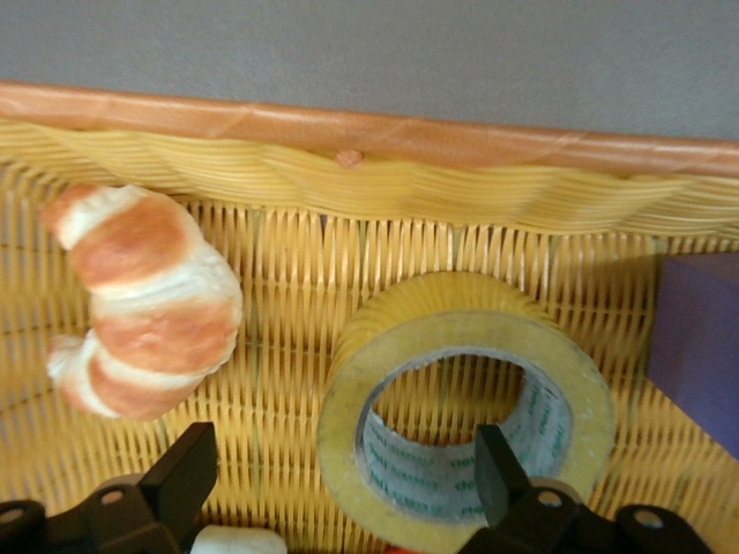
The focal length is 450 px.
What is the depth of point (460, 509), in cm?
19.2
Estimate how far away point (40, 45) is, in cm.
18.1
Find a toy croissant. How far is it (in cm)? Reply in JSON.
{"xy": [144, 302], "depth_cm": 15.7}
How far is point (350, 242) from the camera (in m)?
0.198
